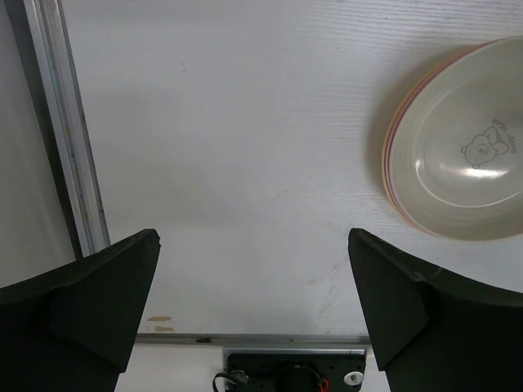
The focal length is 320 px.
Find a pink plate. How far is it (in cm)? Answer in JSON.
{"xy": [391, 155], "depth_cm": 30.8}
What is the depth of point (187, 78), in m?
0.306
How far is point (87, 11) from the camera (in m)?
0.284
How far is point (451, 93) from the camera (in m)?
0.292
